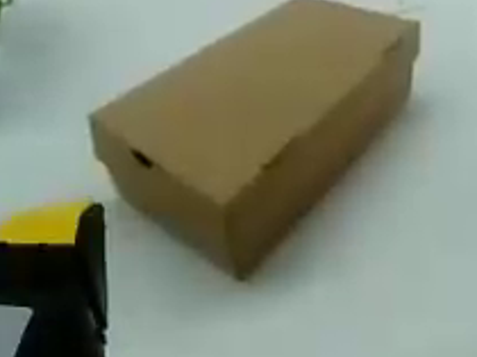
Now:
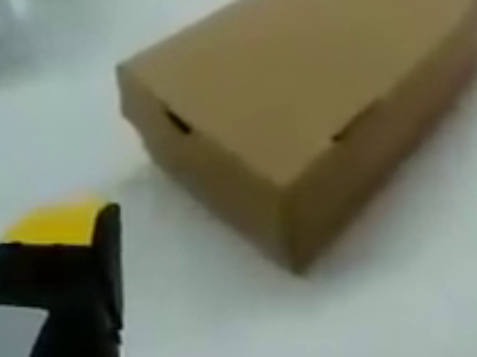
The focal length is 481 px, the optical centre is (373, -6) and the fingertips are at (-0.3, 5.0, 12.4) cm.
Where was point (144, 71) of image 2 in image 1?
[111, 120]
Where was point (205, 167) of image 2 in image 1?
[164, 194]
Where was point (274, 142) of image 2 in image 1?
[218, 170]
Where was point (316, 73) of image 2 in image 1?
[251, 118]
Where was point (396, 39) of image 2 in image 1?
[317, 87]
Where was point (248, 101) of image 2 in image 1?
[197, 141]
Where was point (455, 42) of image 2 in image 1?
[368, 87]
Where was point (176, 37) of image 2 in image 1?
[137, 90]
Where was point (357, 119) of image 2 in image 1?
[285, 151]
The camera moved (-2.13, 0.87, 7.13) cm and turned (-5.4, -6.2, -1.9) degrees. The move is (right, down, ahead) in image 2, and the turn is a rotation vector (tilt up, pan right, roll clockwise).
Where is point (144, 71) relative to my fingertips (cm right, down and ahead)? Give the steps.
In image 1: (111, 120)
Lens distortion: too large to triangulate
Depth by eye: about 27.6 cm
Right of the camera: about -14.4 cm
Down from the camera: about 4.9 cm
From the fingertips = (right, down, depth) - fingertips = (-14.4, 4.9, 27.6) - (-0.3, 5.0, 12.4) = (-14.1, -0.1, 15.2) cm
Would closing now pinch that exact spot? no
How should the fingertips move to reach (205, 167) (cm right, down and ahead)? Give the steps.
In image 1: (164, 194)
Lens distortion: too large to triangulate
Depth by eye: about 24.9 cm
Right of the camera: about -9.5 cm
Down from the camera: about 9.8 cm
From the fingertips = (right, down, depth) - fingertips = (-9.5, 9.8, 24.9) - (-0.3, 5.0, 12.4) = (-9.2, 4.8, 12.5) cm
Would closing now pinch that exact spot? no
